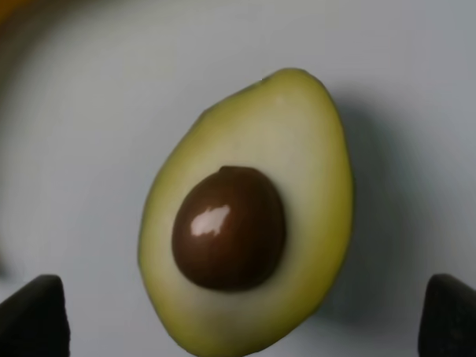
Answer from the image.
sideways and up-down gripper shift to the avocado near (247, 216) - Right by 2mm, up by 12mm
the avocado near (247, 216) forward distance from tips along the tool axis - 17mm
